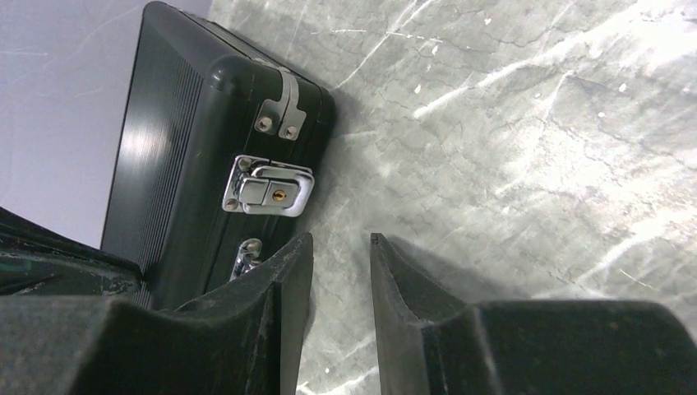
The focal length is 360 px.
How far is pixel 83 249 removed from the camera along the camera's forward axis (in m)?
0.184

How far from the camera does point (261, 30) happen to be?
261 millimetres

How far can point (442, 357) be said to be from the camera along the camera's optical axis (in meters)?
0.039

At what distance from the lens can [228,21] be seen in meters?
0.311

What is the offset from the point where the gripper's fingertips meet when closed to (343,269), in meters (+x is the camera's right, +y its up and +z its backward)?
(0.000, -0.016, -0.022)

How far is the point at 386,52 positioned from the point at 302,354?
15.7cm

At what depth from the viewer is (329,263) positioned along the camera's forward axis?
179 mm

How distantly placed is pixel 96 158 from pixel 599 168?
50.6 centimetres

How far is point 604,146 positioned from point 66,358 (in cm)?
11.6

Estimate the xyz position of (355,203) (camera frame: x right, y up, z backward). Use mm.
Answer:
(0, -4, -168)

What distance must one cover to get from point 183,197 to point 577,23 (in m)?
0.162

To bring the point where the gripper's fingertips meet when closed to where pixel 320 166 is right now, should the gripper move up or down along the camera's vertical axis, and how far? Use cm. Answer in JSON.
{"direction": "up", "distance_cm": 3.4}

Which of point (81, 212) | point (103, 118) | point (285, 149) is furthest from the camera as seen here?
point (81, 212)

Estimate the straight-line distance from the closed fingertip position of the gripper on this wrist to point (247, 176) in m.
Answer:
0.049

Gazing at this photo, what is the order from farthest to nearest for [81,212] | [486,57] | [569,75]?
[81,212]
[486,57]
[569,75]

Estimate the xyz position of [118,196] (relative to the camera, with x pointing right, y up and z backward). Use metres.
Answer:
(-0.191, 0.000, -0.286)

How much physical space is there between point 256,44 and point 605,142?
242 mm

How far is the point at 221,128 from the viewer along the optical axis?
5.79 inches

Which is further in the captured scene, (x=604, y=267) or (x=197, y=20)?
(x=197, y=20)

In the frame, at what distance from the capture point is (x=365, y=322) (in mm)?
156

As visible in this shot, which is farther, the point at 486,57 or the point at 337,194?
the point at 337,194

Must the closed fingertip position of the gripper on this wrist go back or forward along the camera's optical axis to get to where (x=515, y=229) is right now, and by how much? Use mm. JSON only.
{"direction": "back", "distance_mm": 38}

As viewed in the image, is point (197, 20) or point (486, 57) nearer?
point (486, 57)

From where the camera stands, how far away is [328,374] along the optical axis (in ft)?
0.564

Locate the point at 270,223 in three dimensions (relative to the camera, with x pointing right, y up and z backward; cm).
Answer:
(-4.3, -1.4, -18.2)

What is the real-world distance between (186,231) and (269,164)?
5.0 centimetres

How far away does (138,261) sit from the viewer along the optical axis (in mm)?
220
